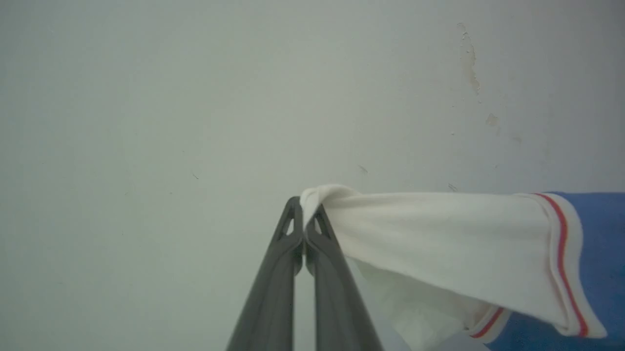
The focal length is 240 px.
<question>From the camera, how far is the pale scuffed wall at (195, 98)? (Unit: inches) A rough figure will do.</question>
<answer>Maybe 10 in.</answer>
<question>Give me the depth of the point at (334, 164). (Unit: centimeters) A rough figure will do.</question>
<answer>The camera is 29 cm from the point at (334, 164).</answer>
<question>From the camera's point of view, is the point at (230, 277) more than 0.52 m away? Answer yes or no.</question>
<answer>No.</answer>
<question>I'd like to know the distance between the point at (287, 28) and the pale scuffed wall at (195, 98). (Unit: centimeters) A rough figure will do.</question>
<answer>Around 13 cm.</answer>
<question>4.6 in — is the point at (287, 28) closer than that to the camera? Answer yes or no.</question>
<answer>No.</answer>
